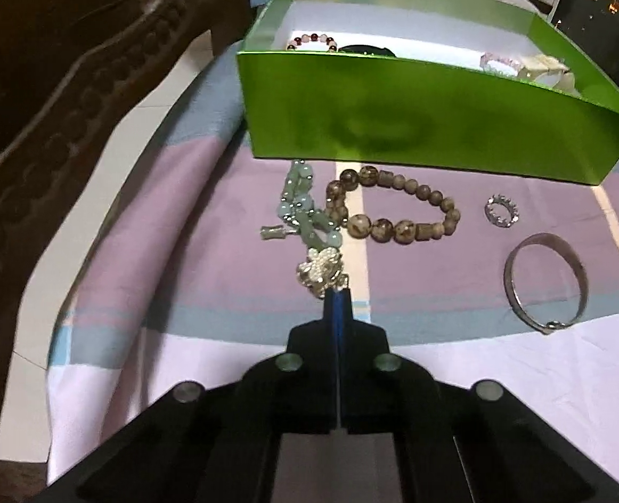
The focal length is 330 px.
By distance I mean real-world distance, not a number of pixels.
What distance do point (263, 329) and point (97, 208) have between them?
0.309ft

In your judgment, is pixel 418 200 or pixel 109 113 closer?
pixel 109 113

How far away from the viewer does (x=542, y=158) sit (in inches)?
6.67

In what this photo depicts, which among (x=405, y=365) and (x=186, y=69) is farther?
(x=186, y=69)

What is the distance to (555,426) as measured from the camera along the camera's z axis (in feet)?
0.361

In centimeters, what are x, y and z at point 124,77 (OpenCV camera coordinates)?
(-8.6, -7.5, 11.6)

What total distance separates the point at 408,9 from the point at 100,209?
0.324 meters

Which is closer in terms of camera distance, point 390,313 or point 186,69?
point 390,313

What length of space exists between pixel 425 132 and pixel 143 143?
0.533 feet

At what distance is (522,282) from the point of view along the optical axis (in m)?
0.151

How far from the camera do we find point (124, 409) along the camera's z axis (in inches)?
4.30

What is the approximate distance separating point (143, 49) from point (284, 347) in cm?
15.5

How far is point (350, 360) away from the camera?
0.292 ft

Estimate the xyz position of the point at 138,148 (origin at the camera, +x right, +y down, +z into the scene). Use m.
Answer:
(-0.098, -0.055, 0.161)

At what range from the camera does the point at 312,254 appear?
15.1 cm

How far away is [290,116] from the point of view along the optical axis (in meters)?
0.165

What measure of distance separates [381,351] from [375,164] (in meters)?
0.131

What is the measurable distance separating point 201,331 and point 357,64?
14.3 centimetres

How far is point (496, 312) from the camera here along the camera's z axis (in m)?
0.143

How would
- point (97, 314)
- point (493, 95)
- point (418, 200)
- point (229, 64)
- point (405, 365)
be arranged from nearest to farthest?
point (405, 365) < point (97, 314) < point (493, 95) < point (418, 200) < point (229, 64)

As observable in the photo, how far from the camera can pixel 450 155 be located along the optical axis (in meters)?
0.179

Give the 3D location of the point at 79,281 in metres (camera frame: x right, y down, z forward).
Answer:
(-0.097, 0.015, 0.113)

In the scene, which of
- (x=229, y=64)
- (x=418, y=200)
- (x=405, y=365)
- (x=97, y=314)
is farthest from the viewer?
(x=229, y=64)
